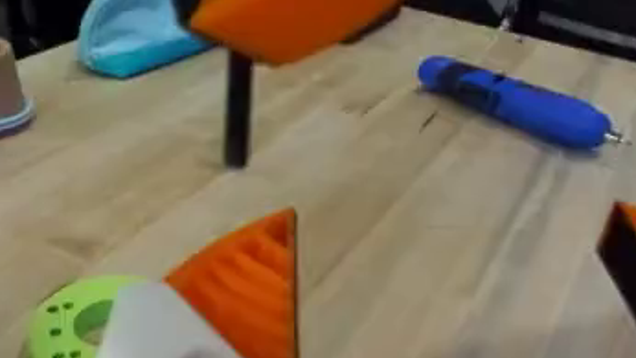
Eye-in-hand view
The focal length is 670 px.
[request] Would you say the surface at column 499, row 309 or the surface at column 339, row 221 is farther from the camera?
[reply] The surface at column 339, row 221.
[request] is the surface at column 557, row 70 closer than 400 mm to the camera
True or false?
[reply] False.
[request] Where along the depth axis is the surface at column 405, row 107, counting from the camera?
[reply] 707 mm.
[request] Which has the larger distance to the camera, the surface at column 342, row 257 or the surface at column 578, row 147?
[reply] The surface at column 578, row 147.
[request] What distance separates the surface at column 578, row 147 from the surface at column 557, row 70?
[reply] 223 mm.
[request] Find the depth of the surface at column 622, row 179.
[reply] 617 mm.
[request] Straight-line distance, the surface at column 405, row 107 to the surface at column 339, row 221?
[reply] 230 mm.
[request] Distance of the surface at column 342, row 257 relative to the surface at column 622, row 179?
[reply] 296 mm.
